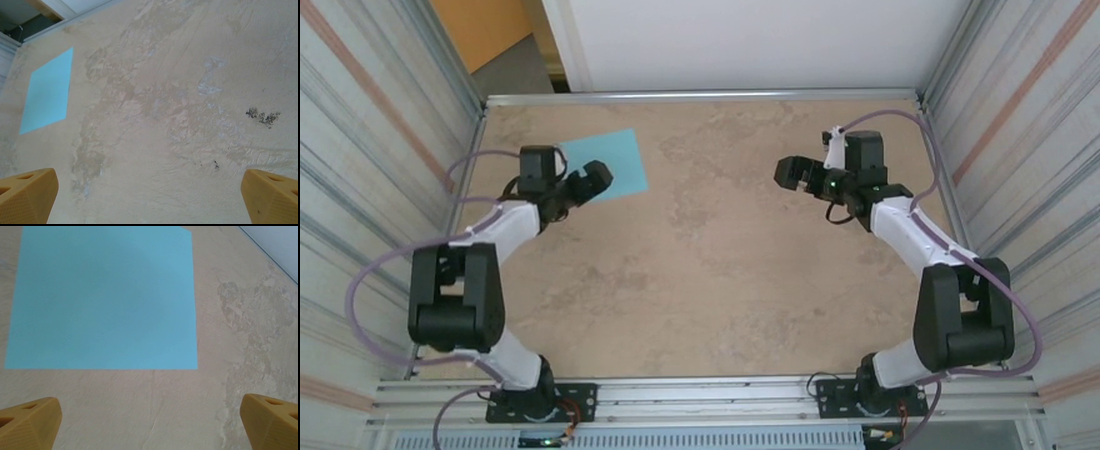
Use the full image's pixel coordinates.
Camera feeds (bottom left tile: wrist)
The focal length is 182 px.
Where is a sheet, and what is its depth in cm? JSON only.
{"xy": [102, 296], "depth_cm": 17.8}
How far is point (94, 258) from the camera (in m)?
0.18
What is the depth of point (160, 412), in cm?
19.3
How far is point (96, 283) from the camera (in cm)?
17.7
